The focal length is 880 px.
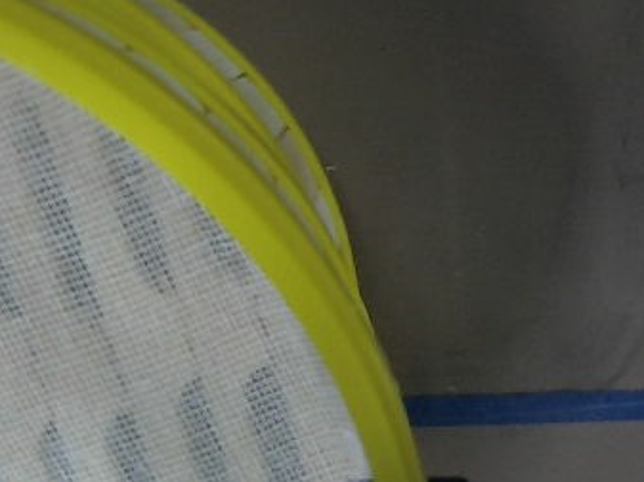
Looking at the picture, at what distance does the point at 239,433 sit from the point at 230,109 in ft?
0.217

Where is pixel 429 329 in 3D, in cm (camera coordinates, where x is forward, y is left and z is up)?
(26.1, -3.2, -2.6)

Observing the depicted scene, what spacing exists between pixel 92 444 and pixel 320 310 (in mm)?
85

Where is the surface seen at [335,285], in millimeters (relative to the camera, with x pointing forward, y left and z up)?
(112, -2, -6)

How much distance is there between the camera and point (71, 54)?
96mm

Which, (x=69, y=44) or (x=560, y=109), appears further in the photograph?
(x=560, y=109)

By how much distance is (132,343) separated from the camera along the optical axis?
0.167m

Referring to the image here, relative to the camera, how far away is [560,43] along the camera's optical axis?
24.0cm

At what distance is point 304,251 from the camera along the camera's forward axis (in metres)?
0.108

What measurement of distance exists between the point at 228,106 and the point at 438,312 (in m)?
0.141

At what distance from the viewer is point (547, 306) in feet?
0.848

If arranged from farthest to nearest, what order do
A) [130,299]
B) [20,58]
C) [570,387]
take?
[570,387] > [130,299] > [20,58]

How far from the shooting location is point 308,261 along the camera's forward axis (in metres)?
0.109

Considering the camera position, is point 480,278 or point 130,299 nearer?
point 130,299

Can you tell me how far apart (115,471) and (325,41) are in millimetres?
126

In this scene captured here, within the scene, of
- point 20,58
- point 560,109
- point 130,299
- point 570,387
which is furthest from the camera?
point 570,387

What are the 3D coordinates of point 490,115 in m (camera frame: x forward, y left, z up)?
(0.245, -0.047, 0.035)

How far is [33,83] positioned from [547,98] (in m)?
0.147

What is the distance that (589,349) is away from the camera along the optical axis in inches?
10.29

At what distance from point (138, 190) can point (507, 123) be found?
0.125 meters

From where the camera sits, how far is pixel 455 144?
0.810ft

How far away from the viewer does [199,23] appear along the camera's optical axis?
0.222m
